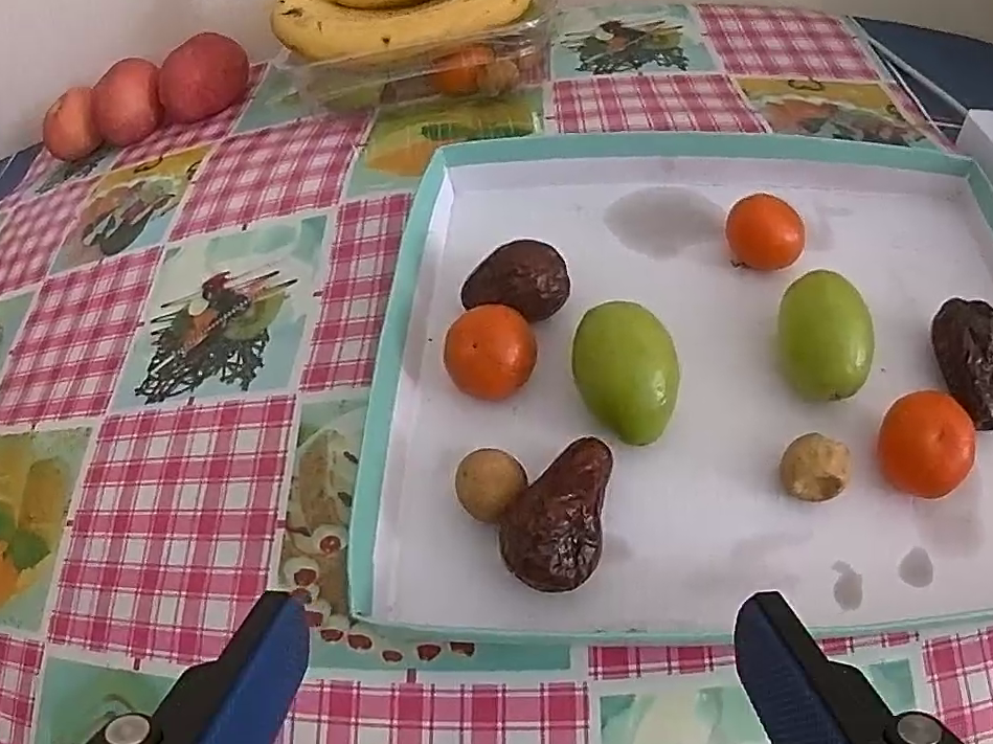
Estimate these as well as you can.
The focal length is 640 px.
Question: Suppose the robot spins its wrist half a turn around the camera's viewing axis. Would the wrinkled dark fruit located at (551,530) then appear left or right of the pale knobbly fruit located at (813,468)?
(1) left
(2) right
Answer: 2

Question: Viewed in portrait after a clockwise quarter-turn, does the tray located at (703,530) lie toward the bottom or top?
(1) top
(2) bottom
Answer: 2

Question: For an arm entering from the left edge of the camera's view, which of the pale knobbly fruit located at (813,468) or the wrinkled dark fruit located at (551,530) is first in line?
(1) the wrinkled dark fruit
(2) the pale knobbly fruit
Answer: 1

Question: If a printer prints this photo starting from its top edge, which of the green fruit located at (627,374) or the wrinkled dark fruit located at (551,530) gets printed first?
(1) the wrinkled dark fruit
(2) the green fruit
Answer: 2

